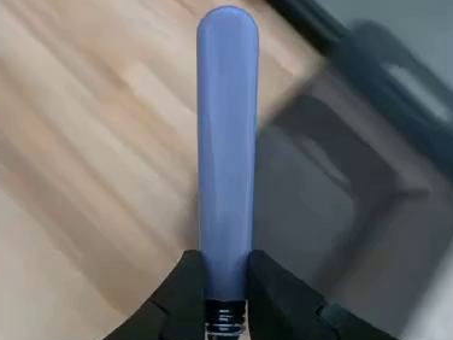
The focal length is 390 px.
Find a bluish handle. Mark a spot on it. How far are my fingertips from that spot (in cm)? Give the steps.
Where the fingertips would meet: pixel (232, 265), depth ~ 10.9 cm
Bluish handle: pixel (227, 41), depth ~ 10.0 cm
Forward = object depth - fingertip depth = 10.0 - 10.9 = -0.9 cm
Right of the fingertips ~ -0.2 cm
Down from the fingertips ~ -5.9 cm
Total distance = sqrt(forward**2 + right**2 + down**2) = sqrt((-0.9)**2 + (-0.2)**2 + (-5.9)**2) = 6.0 cm
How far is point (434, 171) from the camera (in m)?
0.30
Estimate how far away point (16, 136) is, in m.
0.27
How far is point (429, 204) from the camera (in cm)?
29.9
